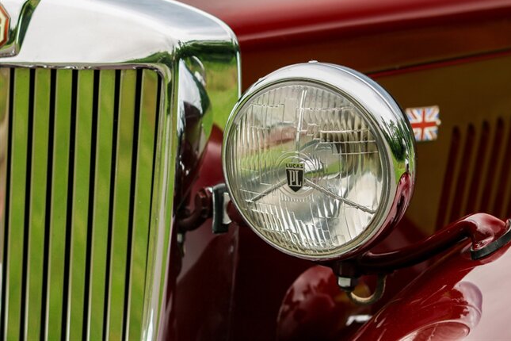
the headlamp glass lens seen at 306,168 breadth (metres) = 0.17
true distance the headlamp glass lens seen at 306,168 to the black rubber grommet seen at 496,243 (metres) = 0.22
